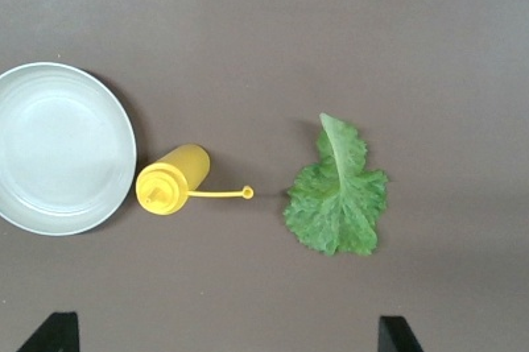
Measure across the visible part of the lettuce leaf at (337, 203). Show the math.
True size: about 13.7 cm
Opposite edges: (319, 250), (363, 141)
Size in pixels = sqrt((363 - 319)^2 + (250 - 141)^2) = 118 px
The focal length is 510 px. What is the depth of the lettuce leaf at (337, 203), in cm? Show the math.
Distance from the camera = focal length * true size / size in pixels = 510 * 13.7 / 118 = 59.2 cm
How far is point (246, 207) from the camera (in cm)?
60.0
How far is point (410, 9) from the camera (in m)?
0.56
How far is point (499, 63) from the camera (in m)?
0.57
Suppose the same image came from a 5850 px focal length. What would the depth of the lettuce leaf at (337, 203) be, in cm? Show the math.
Distance from the camera = focal length * true size / size in pixels = 5850 * 13.7 / 118 = 679.2 cm
